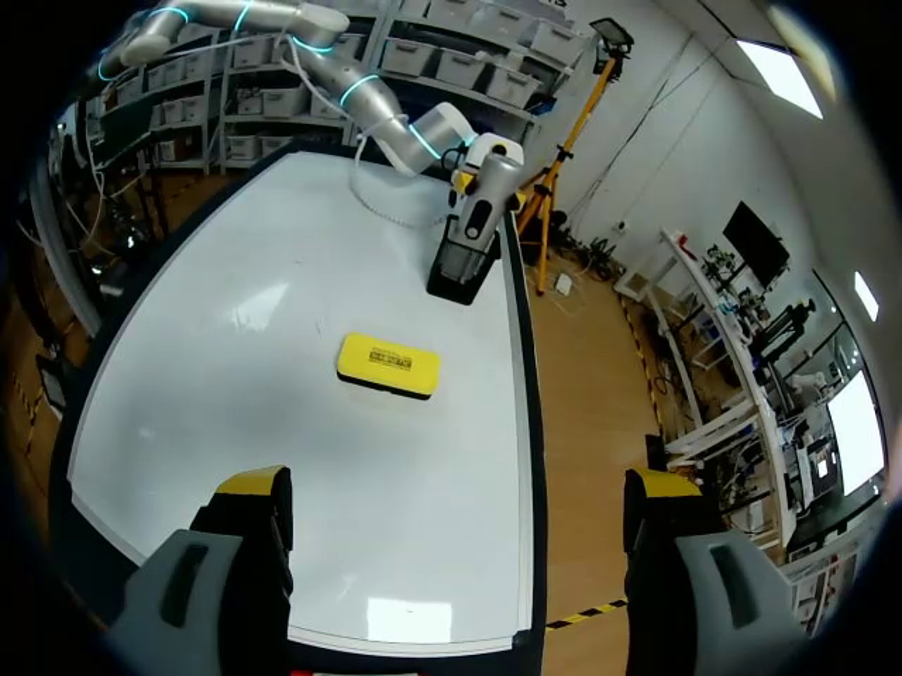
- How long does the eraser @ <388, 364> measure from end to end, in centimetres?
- 11.1 cm end to end.
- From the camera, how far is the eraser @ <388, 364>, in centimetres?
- The eraser @ <388, 364> sits about 30.9 cm away.
